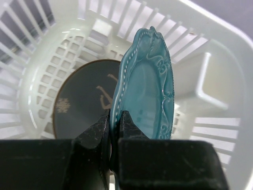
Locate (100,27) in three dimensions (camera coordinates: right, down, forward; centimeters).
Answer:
(-4.5, -13.7, 30.8)

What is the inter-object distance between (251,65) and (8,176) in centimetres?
33.2

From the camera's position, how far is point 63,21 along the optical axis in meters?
0.309

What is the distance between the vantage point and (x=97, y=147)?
6.1cm

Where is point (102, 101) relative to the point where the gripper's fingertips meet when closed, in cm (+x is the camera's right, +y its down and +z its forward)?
(-3.4, -0.8, 14.0)

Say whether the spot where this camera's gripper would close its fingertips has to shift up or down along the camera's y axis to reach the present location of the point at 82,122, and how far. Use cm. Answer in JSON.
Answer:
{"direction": "down", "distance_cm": 2.8}

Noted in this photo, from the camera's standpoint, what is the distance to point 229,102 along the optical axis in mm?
282

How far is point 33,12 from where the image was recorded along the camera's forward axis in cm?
23.8

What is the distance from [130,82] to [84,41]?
0.226 metres

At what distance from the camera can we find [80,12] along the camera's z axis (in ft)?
0.994

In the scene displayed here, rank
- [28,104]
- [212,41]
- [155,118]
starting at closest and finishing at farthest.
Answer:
[155,118] < [212,41] < [28,104]

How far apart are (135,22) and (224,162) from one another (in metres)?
0.283

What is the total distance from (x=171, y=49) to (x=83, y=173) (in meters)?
0.317

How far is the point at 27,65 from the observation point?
0.942 ft

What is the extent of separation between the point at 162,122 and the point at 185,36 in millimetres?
168

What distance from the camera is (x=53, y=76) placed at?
0.314 m

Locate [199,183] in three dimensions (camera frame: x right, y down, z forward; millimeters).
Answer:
(14, 16, 29)

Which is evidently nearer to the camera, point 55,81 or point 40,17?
point 40,17

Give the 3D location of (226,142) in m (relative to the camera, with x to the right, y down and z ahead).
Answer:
(0.176, 0.078, 0.263)

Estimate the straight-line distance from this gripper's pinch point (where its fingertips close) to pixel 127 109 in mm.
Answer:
13

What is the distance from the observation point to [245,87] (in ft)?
0.866

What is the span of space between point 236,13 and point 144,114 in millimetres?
439

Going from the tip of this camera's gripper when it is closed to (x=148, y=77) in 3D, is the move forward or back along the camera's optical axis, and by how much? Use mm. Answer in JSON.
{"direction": "forward", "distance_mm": 42}

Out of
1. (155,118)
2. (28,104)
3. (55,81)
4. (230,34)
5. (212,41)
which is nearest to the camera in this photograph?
(155,118)

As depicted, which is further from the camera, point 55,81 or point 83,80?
point 55,81

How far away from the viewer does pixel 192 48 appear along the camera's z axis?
29.7 cm
